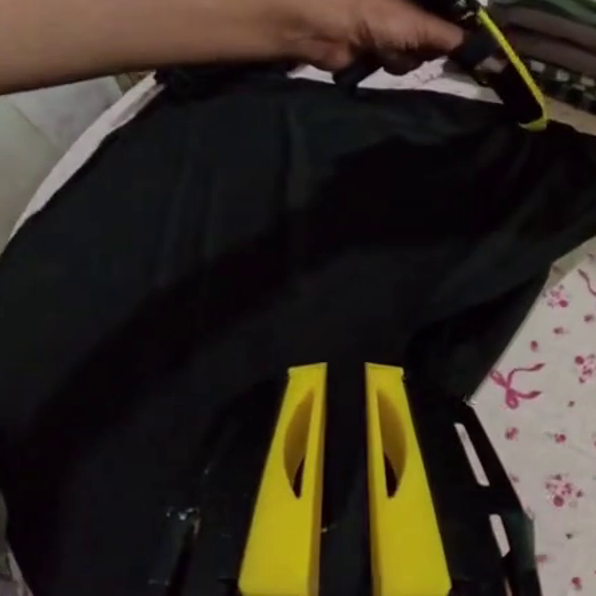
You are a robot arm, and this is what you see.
Give the depth of the point at (306, 328) relative to the camera.

~25.4 centimetres

How far does the point at (457, 300) sit from the point at (491, 297)?

~2.2 centimetres

Give an estimate of the distance between the point at (306, 328) and the point at (36, 433).

~28.7 centimetres

Which is nearer to us in this shot, the point at (293, 120) or the point at (580, 499)?

The point at (580, 499)

